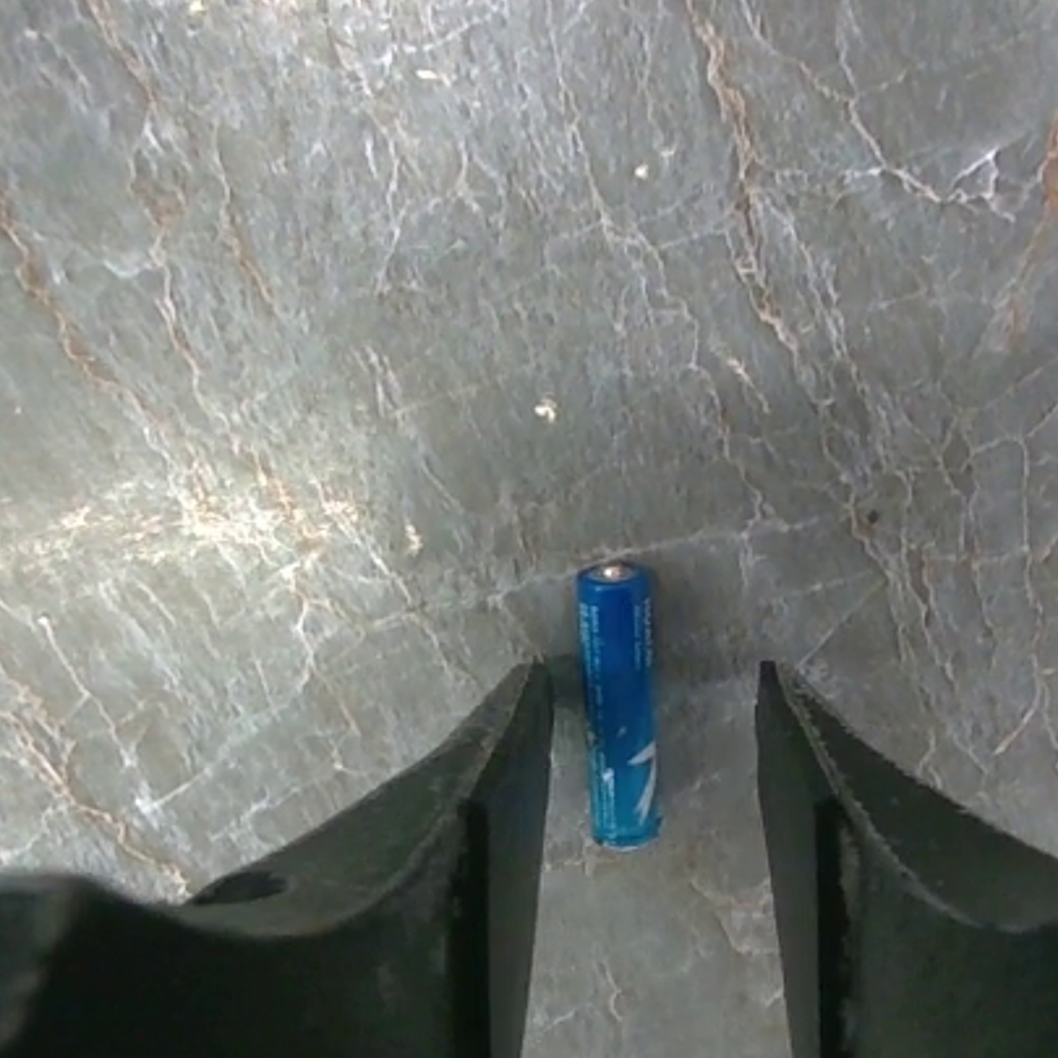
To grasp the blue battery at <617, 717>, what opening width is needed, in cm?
About 1 centimeter.

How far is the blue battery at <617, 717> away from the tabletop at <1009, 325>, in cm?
Close to 8 centimeters.

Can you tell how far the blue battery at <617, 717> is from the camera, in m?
It's about 0.15 meters away.

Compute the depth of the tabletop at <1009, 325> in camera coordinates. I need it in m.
Around 0.15 meters.

